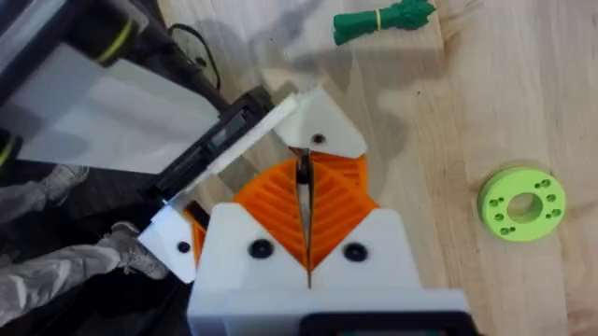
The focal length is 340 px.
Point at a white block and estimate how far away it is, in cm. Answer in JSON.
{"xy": [318, 131], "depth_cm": 22.0}
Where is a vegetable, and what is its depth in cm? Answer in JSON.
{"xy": [383, 17], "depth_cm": 34.0}
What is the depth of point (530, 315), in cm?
44.5
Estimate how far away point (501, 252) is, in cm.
42.4
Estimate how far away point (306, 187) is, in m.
0.19
